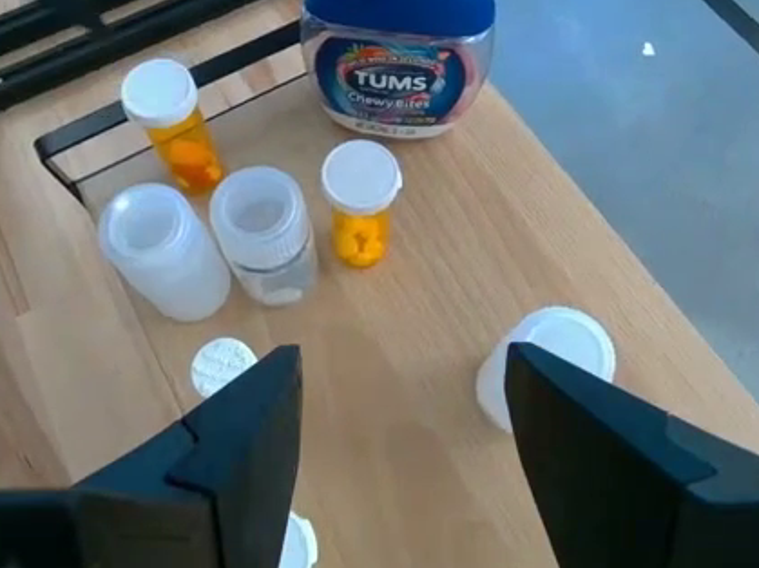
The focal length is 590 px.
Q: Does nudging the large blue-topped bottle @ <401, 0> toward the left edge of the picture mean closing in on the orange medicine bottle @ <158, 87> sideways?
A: yes
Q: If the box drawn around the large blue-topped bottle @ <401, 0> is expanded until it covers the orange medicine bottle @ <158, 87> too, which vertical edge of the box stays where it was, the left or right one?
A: right
